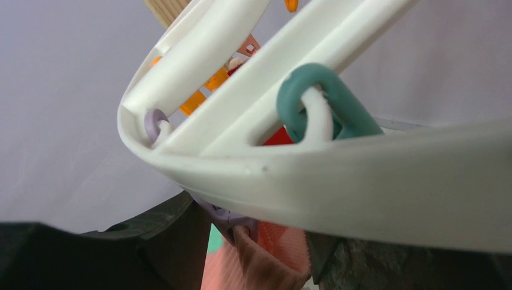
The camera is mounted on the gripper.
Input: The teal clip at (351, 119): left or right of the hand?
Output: Right
